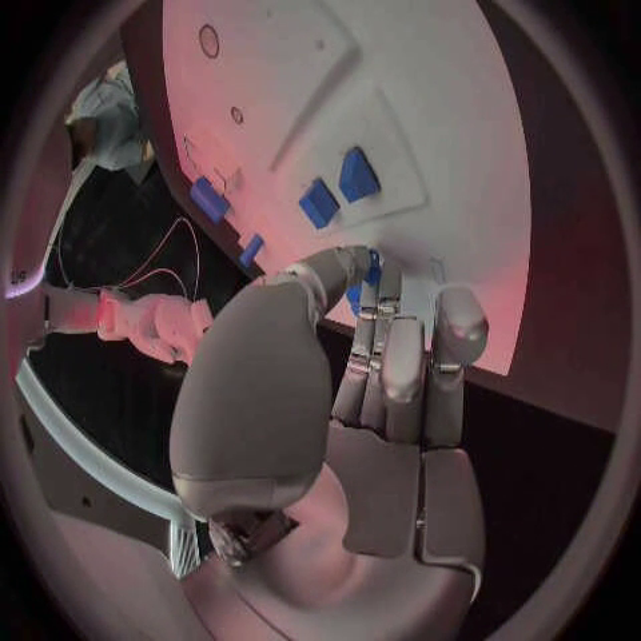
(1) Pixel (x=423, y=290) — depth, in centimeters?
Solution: 13.7 centimeters
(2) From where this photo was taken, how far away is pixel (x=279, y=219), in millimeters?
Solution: 187 millimeters
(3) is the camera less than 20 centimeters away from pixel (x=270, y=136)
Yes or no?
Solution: yes
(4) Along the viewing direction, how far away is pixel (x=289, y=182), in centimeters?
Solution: 12.9 centimeters
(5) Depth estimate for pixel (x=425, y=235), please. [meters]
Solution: 0.098 meters
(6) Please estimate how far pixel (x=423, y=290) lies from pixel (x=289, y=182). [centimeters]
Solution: 13.2 centimeters
